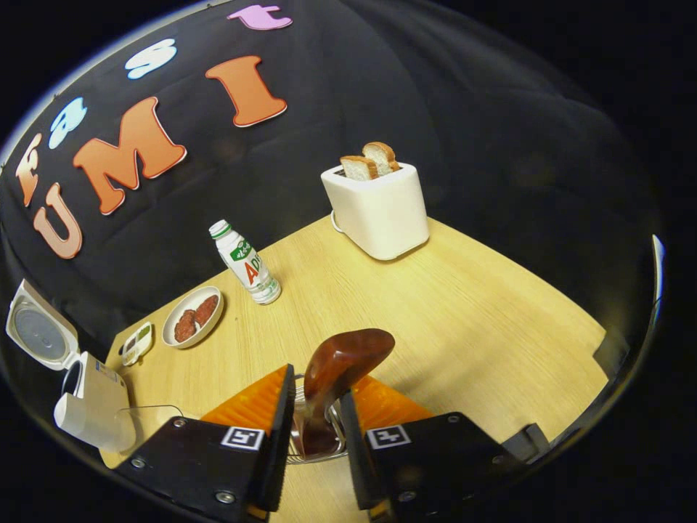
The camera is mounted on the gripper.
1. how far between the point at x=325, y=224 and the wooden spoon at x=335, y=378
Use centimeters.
57.4 centimeters.
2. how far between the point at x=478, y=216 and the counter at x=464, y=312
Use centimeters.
61.8 centimeters.
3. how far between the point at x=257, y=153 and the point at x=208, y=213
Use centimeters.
24.0 centimeters.
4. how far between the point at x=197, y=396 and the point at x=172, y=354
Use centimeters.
18.3 centimeters.
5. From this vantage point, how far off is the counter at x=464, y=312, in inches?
10.8 inches.
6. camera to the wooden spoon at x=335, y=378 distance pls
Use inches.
3.8 inches.
